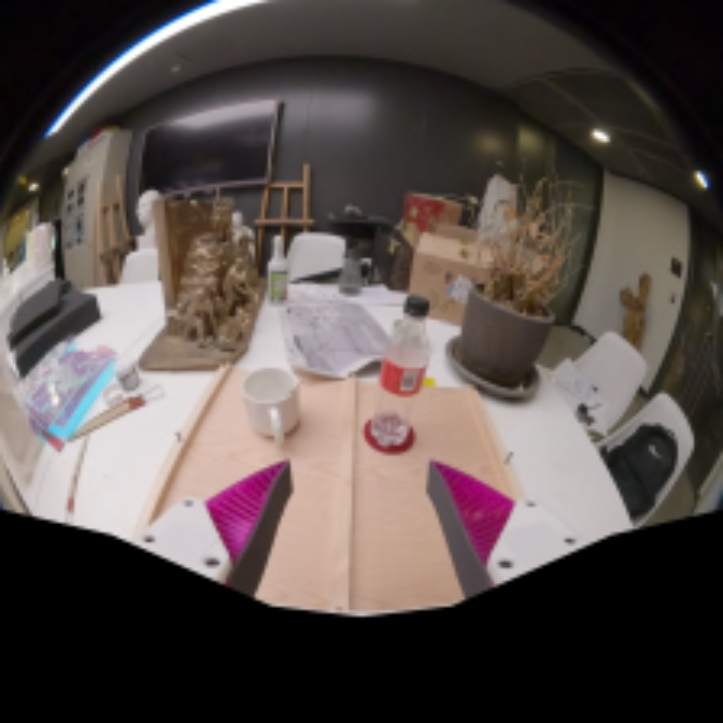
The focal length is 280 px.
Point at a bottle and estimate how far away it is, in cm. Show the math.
Position in the image: (408, 353)
Opposite edges: (382, 367), (419, 376)
Size in the image = sqrt((419 - 382)**2 + (376 - 367)**2) = 38 px
Physical size ~ 5.2 cm
Distance from the camera = focal length * physical size / size in the image = 280 * 5.2 / 38 = 38.3 cm
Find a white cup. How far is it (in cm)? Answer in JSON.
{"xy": [272, 388], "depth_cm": 47.1}
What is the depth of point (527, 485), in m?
0.394
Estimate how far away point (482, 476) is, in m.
0.413
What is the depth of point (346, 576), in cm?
25.4
